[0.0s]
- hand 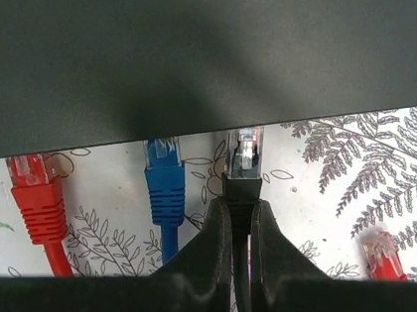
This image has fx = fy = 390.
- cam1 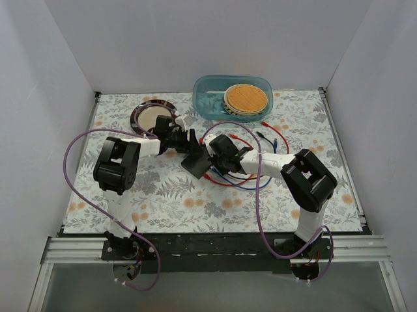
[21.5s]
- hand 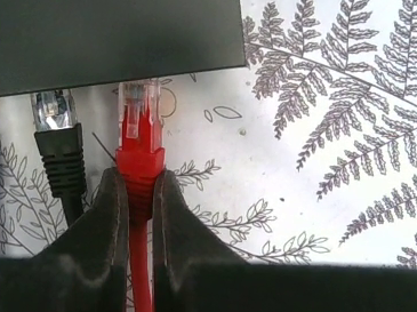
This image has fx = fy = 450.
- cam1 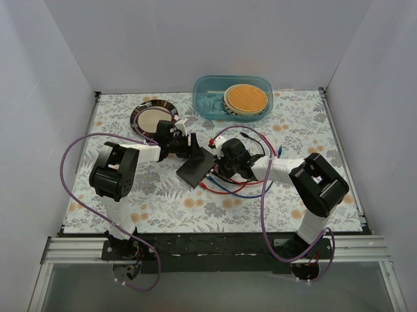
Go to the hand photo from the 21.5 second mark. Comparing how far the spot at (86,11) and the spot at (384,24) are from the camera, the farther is the spot at (384,24).
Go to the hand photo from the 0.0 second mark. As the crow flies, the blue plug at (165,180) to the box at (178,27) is 5.3 centimetres.
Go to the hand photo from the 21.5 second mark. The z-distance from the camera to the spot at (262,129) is 15.3 centimetres.
